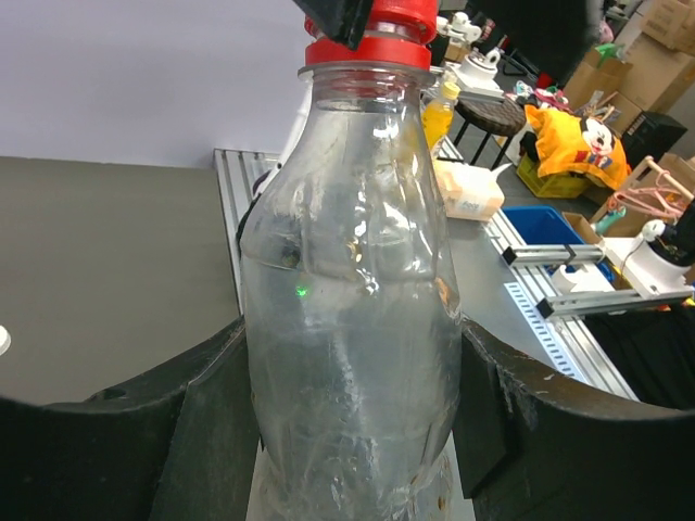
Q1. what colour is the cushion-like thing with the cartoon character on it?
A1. It's mostly orange-yellow.

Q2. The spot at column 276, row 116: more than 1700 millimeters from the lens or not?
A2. Nope

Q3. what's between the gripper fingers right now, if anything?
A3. a clear plastic bottle

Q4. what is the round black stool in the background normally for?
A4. sitting on

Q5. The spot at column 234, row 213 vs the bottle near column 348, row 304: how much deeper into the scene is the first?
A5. 590 millimeters

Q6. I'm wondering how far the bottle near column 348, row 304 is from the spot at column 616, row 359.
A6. 1009 millimeters

